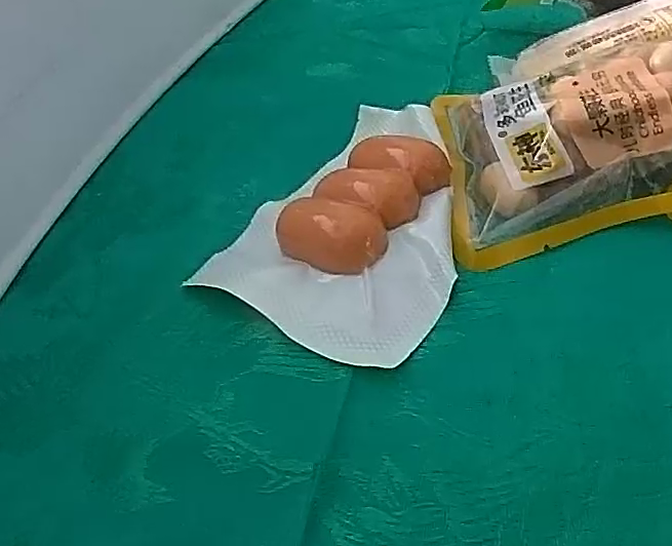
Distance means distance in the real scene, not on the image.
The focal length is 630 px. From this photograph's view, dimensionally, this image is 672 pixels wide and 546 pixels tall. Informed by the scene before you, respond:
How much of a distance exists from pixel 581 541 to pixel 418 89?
0.602 ft

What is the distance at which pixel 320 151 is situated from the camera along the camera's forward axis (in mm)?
214

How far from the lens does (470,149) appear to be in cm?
18.4

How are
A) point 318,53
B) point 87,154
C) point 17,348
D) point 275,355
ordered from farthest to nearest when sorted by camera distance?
point 318,53 > point 87,154 > point 17,348 > point 275,355

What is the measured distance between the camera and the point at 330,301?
0.510ft

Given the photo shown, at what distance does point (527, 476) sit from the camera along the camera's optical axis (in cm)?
11.5

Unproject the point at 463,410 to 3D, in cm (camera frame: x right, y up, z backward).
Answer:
(2.7, -2.9, -12.9)

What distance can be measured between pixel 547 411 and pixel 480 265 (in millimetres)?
47

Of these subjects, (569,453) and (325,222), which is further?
(325,222)

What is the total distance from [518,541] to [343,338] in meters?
0.06

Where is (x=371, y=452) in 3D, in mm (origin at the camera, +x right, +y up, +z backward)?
(7, -37, -126)

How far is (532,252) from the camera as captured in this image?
0.16 metres

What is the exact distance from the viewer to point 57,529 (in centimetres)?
12.5

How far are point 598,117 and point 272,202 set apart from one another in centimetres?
9.7

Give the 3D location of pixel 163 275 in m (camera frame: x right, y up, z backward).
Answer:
(-0.050, 0.001, -0.180)

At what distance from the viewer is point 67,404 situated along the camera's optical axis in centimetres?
15.1

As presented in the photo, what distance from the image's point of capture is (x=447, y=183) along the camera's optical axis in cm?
17.3

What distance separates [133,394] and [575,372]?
0.10 meters

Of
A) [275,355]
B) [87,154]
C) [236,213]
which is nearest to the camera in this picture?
[275,355]

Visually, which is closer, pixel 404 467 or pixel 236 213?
pixel 404 467

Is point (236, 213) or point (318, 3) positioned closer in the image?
point (236, 213)

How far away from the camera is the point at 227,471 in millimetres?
128

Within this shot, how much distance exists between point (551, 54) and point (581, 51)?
1.2 cm
